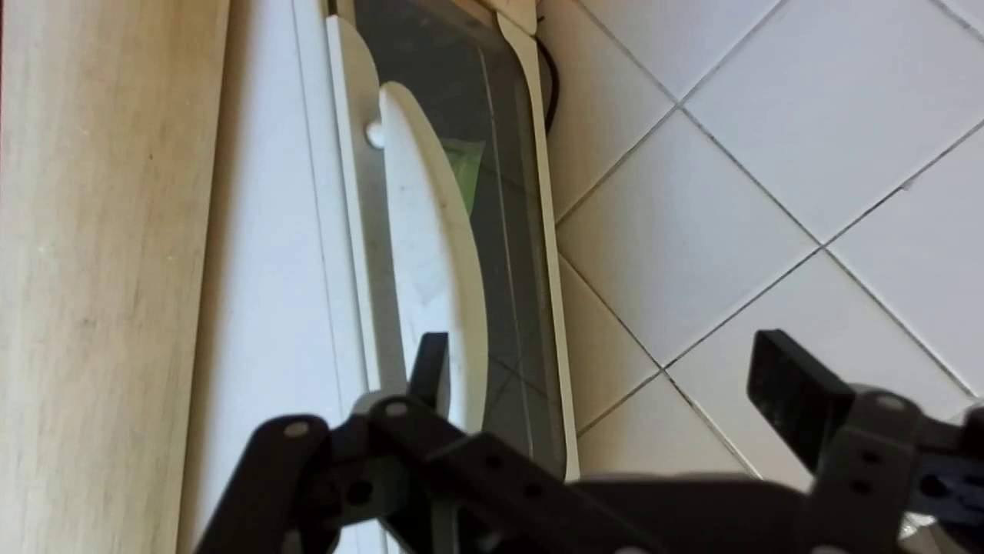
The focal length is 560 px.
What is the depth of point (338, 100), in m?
0.182
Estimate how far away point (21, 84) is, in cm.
15.5
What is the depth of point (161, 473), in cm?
19.7
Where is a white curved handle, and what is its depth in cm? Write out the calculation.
Position in the image: (432, 239)
Opposite edges: (393, 263), (476, 250)
Apparent span = √((476 - 393)² + (263 - 250)²) = 84 px
Physical span ≈ 2.6 cm
Distance from the camera = focal length × physical span / apparent span = 560 × 2.6 / 84 = 17.3 cm
